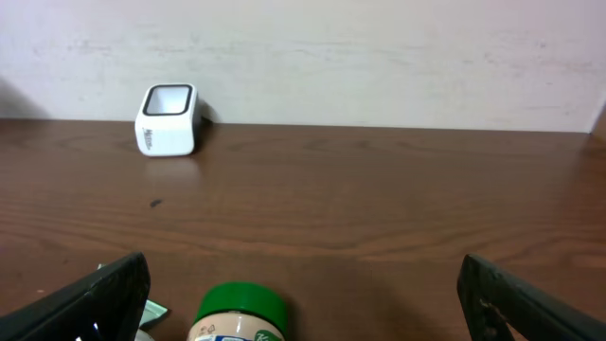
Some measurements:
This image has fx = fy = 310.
Query: Determine how far the end effector tips are from the green screw lid at (242, 296). [inches]
Result: 5.0 inches
